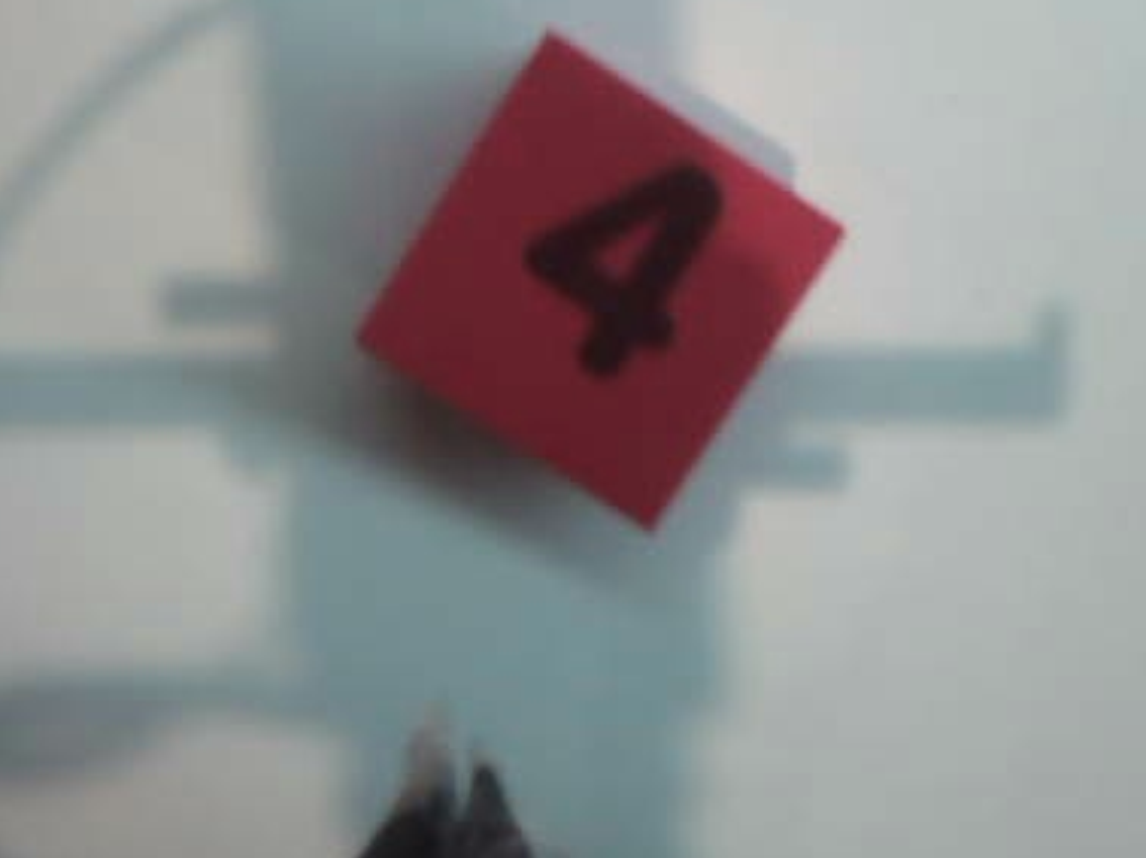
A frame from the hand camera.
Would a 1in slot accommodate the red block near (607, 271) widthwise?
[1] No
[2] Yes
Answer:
1
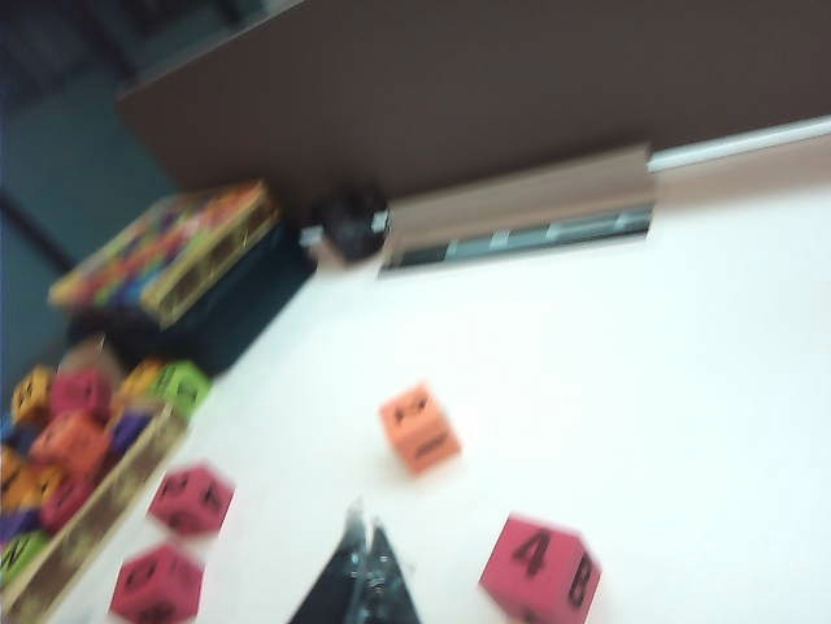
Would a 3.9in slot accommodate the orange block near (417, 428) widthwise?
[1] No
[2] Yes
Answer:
2
